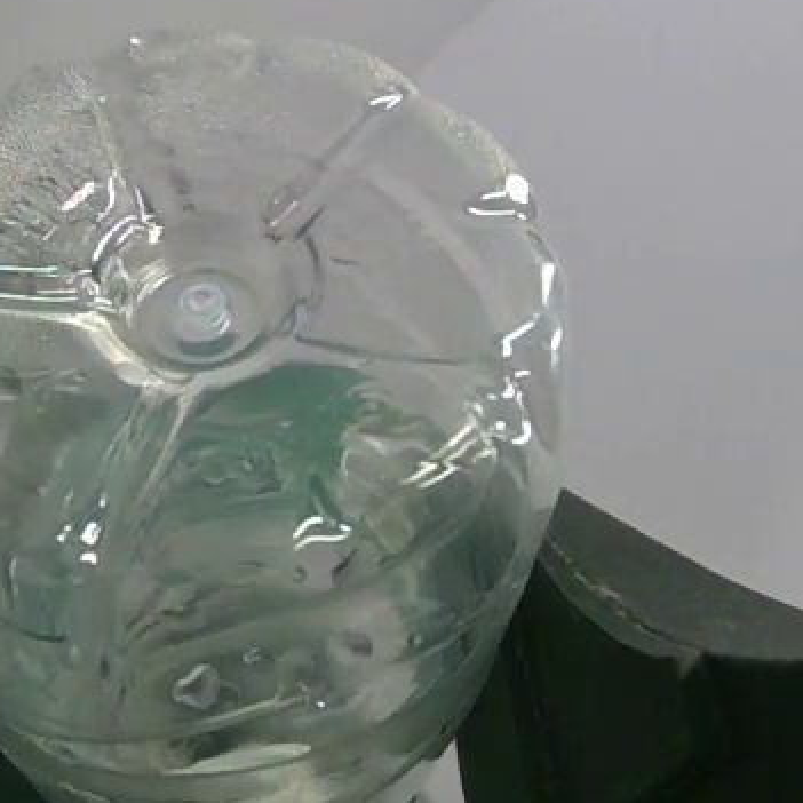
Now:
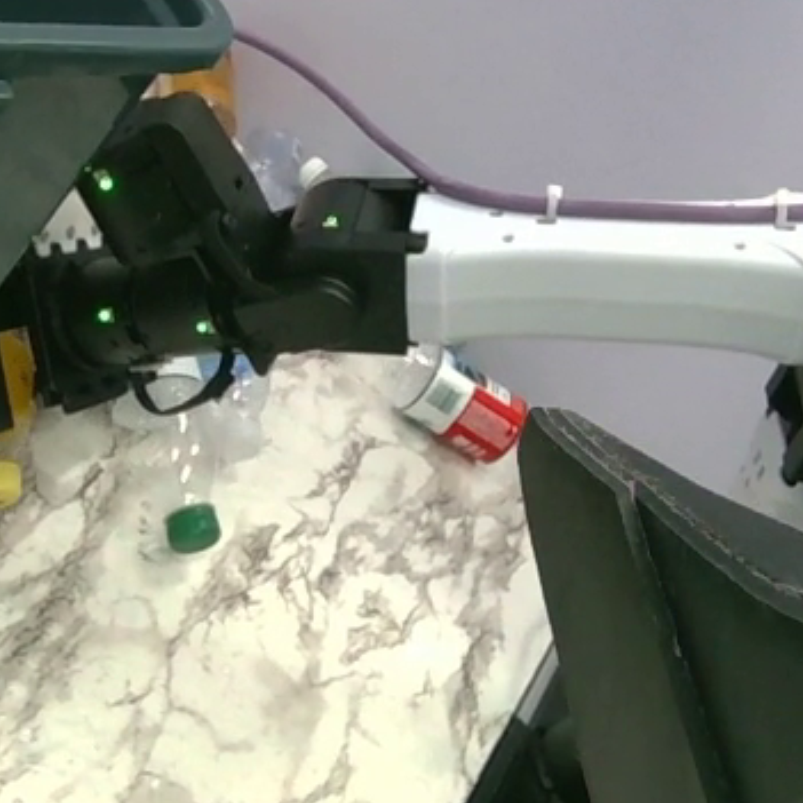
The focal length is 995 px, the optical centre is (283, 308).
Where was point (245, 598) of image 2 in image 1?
out of view
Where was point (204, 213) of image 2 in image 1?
out of view
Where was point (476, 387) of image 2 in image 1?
out of view
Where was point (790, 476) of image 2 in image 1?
out of view
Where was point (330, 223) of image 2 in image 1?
out of view
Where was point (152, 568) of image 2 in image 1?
out of view
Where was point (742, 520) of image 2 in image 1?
on the gripper
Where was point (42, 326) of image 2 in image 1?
out of view
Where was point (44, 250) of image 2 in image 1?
out of view
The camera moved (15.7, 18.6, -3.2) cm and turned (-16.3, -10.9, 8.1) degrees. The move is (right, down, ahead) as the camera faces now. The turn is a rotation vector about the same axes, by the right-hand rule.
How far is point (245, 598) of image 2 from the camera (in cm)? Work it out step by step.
In image 1: out of view, so can't triangulate
Depth ≈ 62.9 cm
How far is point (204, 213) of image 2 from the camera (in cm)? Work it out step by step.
In image 1: out of view, so can't triangulate
Depth ≈ 44.6 cm
